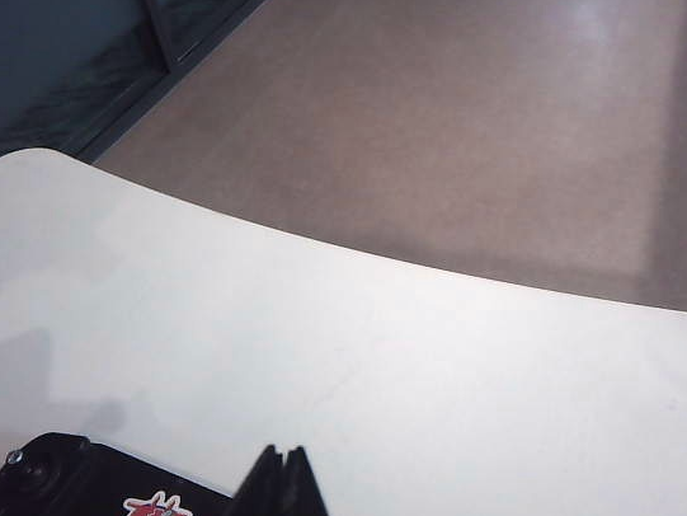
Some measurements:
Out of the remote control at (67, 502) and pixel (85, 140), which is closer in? The remote control at (67, 502)
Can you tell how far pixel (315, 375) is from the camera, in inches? 15.8 in
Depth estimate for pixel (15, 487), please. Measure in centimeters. 32.5 cm
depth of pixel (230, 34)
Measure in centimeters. 217.1 cm
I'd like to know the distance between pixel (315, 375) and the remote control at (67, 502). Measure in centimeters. 16.4 cm
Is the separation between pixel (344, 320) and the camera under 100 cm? Yes
